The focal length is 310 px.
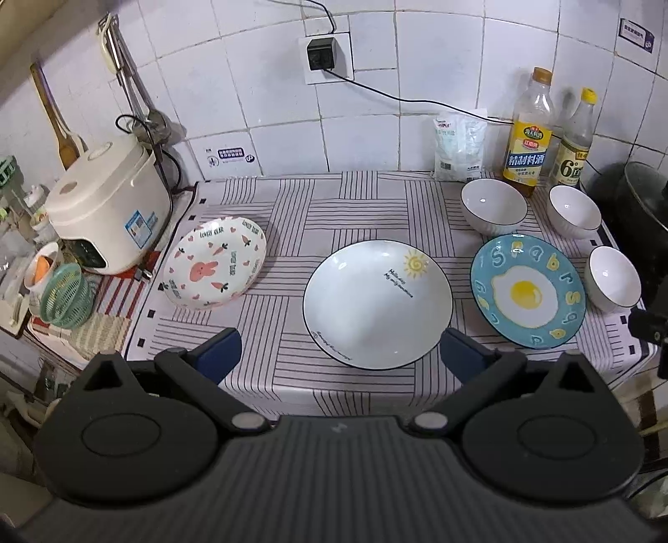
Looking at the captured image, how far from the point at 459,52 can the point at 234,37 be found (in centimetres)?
41.4

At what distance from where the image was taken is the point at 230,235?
0.588m

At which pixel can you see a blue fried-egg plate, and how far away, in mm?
(528,290), 429 mm

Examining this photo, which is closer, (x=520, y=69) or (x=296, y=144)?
(x=520, y=69)

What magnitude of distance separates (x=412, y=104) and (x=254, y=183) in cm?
39.0

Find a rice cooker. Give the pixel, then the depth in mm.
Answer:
(107, 205), 462 mm

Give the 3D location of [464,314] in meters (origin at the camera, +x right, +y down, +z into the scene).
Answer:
(0.190, 0.083, 0.431)

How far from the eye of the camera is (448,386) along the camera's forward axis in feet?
1.207

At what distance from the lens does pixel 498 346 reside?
1.274 ft

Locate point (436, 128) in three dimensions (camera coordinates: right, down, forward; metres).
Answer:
(0.195, -0.251, 0.546)

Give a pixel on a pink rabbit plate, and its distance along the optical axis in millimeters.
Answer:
(215,261), 560 millimeters

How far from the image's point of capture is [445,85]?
502mm

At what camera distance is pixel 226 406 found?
0.212 ft

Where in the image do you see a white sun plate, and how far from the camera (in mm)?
(378, 305), 461 mm

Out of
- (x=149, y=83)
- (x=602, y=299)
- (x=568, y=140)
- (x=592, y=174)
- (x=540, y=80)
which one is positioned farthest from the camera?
(x=592, y=174)

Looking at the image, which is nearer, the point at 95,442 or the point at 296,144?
the point at 95,442

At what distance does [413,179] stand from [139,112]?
637mm

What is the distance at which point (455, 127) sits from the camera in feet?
1.763

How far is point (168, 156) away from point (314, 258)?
0.466 m

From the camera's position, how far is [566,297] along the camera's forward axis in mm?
399

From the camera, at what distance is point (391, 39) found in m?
0.447

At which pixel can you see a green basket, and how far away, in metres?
(67, 295), 0.482 metres
